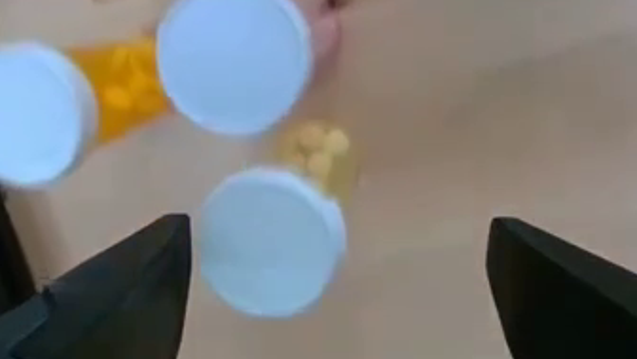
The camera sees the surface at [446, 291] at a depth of 16.9 cm.
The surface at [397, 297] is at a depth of 17.2 cm.
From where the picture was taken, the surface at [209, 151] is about 16.9 cm away.
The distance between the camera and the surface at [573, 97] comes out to 14.9 cm.
